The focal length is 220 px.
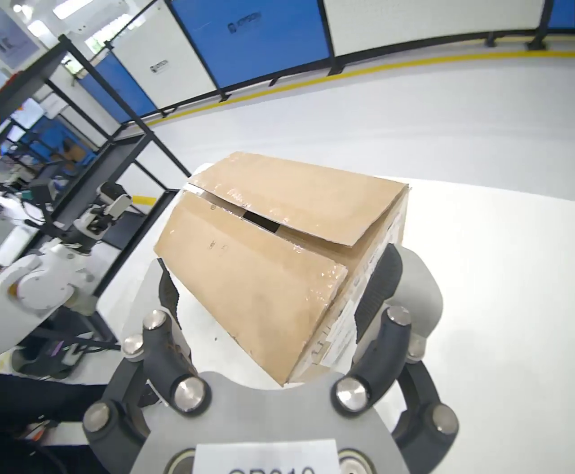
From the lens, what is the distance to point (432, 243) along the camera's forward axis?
1.109 ft

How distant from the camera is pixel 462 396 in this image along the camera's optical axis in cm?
23.6

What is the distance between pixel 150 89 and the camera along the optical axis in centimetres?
311.4

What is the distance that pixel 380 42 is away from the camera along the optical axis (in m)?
1.675

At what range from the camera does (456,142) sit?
3.625 feet

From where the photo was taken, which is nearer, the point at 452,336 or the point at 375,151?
the point at 452,336

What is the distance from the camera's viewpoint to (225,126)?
2328 millimetres

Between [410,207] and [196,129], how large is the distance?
2.828 m

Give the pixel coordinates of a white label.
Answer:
(341, 342)

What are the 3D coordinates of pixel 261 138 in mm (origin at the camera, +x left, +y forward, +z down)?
(172, 1894, -842)

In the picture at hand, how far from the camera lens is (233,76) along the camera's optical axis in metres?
2.481

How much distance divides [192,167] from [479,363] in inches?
91.58

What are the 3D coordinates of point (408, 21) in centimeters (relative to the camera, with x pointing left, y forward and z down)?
(-97.3, 147.8, -162.5)

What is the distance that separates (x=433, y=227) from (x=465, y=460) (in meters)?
0.299

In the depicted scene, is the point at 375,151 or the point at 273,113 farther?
the point at 273,113

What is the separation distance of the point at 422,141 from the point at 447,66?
84.7 centimetres

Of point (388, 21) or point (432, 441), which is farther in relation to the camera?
point (388, 21)

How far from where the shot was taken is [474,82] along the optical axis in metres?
1.274
